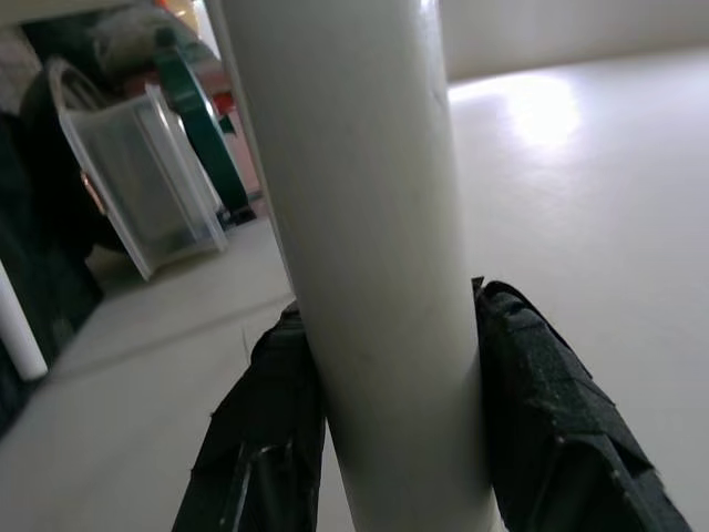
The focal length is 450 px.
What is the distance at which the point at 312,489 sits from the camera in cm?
6.9

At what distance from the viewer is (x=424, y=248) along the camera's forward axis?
0.201ft

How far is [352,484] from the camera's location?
78mm

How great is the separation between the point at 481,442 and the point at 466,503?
11 millimetres

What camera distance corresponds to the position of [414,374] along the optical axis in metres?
0.067

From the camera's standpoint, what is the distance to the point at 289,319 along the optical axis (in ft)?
0.265

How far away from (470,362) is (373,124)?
0.038 meters

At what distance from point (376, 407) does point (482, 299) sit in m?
0.027

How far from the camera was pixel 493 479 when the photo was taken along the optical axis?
0.074 m

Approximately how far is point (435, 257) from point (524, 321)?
2.0cm

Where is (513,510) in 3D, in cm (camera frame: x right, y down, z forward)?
(2.3, 3.7, 6.6)

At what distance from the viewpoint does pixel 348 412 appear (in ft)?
0.232

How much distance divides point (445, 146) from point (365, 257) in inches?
0.74

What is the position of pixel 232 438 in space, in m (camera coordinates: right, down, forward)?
(-0.017, 0.024, 0.060)

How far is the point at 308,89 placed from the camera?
5.7 cm

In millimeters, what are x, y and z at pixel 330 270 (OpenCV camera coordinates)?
(-3, 2, 62)

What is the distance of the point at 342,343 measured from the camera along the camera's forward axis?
0.066 m

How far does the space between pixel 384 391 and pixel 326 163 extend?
35mm
